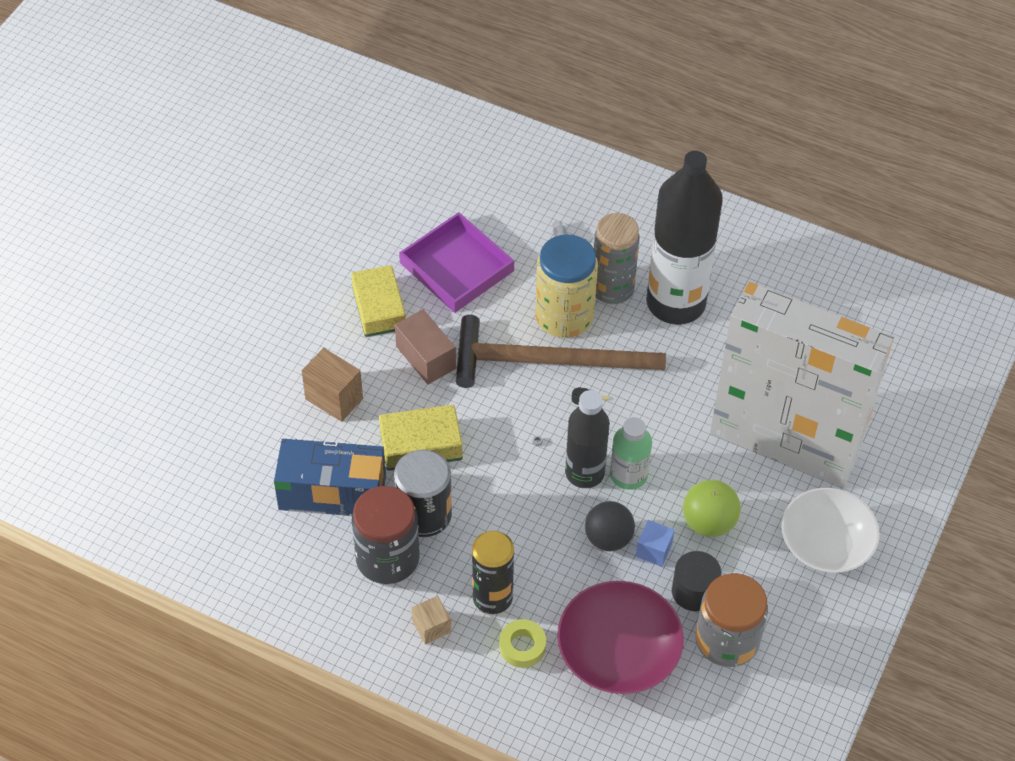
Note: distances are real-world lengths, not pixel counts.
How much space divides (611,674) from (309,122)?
1046 millimetres

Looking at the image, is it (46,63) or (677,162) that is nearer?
(46,63)

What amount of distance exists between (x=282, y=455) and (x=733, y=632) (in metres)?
0.642

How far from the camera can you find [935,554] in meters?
3.509

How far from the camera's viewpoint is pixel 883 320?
110.67 inches

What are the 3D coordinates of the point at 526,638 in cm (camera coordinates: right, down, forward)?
(2.5, 33.5, 251.1)

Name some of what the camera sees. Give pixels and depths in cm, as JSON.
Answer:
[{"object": "sponge", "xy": [377, 300], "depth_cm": 277.4}, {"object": "cylinder", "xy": [694, 578], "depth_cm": 250.3}]

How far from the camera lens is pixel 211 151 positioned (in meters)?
2.981

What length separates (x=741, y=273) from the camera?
2857 mm

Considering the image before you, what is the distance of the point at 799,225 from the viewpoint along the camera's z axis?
2.910 m

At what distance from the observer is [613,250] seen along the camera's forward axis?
2.719 meters

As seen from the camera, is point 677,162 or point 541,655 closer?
point 541,655

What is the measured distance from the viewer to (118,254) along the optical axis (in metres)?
2.864

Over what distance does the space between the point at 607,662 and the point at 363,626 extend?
0.320 metres

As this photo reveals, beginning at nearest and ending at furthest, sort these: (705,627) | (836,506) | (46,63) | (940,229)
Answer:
(705,627)
(836,506)
(46,63)
(940,229)

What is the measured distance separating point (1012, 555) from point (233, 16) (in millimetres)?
1677

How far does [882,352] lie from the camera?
2437mm

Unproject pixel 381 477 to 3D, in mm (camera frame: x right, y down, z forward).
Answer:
(-169, 129, 2582)
